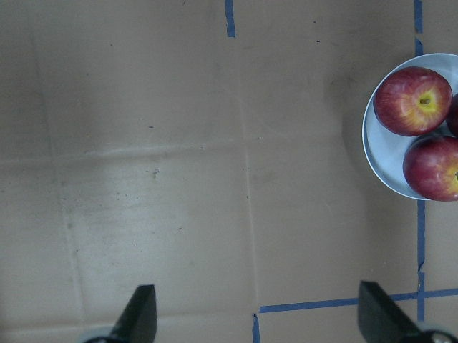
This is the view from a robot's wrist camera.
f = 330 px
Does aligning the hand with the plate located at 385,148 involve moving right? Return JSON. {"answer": true}
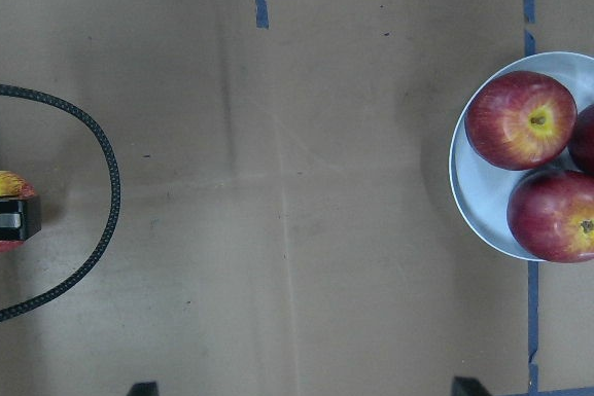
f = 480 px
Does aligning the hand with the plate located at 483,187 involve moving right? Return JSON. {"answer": true}
